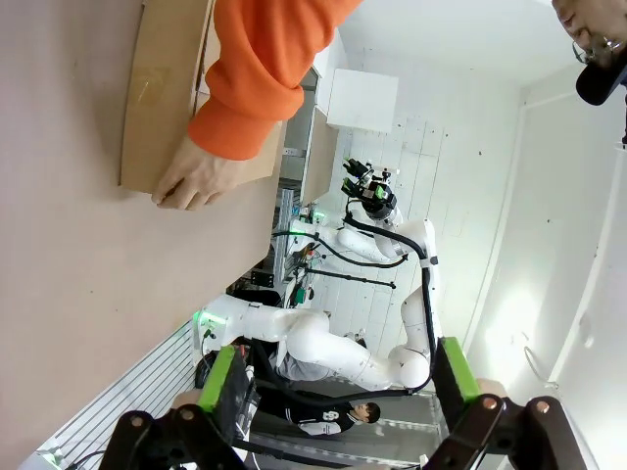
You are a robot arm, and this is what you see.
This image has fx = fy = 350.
Determine the distance from the box at pixel <158, 88> to the orange sleeve at pixel <260, 69>. Give it in millimeters. Roughly is fine. 158
How far is point <211, 13> from where the picture was taken? Give it in millimeters. Roughly is fine. 321
Which is nearer to us in this shot, point <125, 303> or the orange sleeve at pixel <260, 69>? orange sleeve at pixel <260, 69>
distance camera the box at pixel <158, 88>
Give it in millimeters. Roughly is fine. 353
Depth estimate for point <387, 124>, please. Give it in millimeters. Roughly is fine. 2174
Report the depth difference of point <409, 45> with respect to point <478, 445>. Give it in millimeters. Roughly is fine. 2631
Is point <545, 433> or is point <528, 197> the farther one from the camera? point <528, 197>
